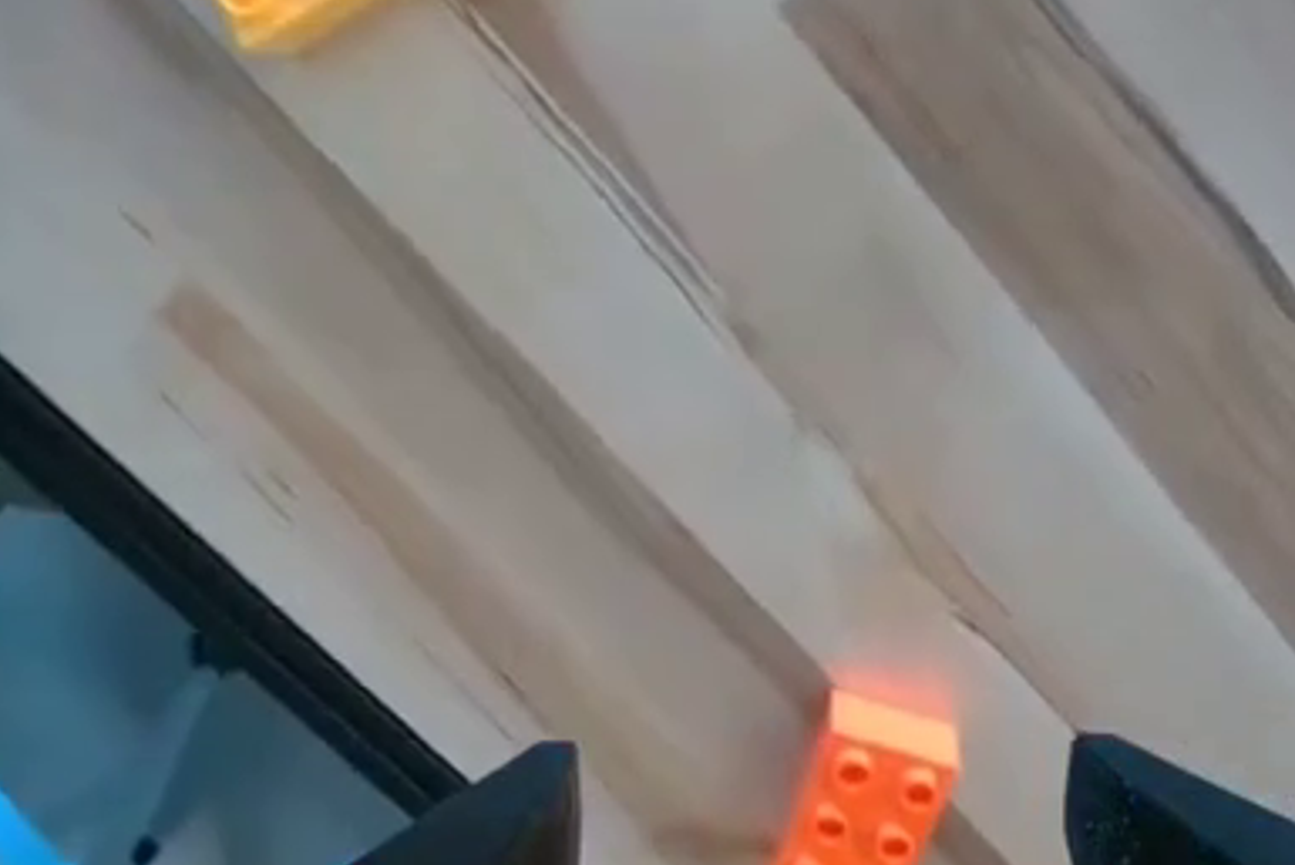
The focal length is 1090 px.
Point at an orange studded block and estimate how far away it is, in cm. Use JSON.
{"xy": [879, 782], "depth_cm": 25.9}
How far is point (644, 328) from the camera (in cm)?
24.4
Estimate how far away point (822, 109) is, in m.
0.222
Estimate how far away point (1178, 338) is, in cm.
23.3
